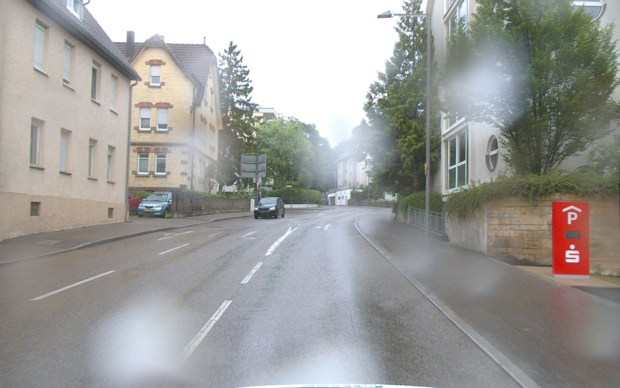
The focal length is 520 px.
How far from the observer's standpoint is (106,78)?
22.1 meters

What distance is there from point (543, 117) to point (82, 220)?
1652cm

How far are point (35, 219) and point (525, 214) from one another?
14.6m

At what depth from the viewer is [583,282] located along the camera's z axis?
9.48 m

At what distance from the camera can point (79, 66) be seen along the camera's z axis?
19562 millimetres

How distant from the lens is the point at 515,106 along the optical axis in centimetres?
1571

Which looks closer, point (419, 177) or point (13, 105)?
point (13, 105)

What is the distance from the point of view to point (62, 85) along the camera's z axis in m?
18.3

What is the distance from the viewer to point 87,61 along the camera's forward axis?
66.5ft

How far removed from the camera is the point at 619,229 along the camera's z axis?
1152cm

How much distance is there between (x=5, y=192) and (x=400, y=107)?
58.6ft

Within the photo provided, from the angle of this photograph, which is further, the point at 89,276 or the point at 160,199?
the point at 160,199

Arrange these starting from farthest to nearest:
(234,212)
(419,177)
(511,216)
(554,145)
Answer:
(234,212) > (419,177) > (554,145) > (511,216)

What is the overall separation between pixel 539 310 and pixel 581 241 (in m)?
3.51

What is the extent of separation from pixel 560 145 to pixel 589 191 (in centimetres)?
532

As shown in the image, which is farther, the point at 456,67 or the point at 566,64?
the point at 456,67

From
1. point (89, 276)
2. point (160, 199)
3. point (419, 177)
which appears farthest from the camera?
point (160, 199)

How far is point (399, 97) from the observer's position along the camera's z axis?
27.3 meters

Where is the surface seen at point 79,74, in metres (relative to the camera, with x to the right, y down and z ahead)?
(-8.86, -4.17, 19.60)

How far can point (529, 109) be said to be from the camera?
1633cm

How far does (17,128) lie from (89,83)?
17.4 ft

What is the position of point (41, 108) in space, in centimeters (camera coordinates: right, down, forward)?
(-890, -254, 1694)

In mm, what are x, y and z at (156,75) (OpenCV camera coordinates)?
(-11429, -7932, 37634)
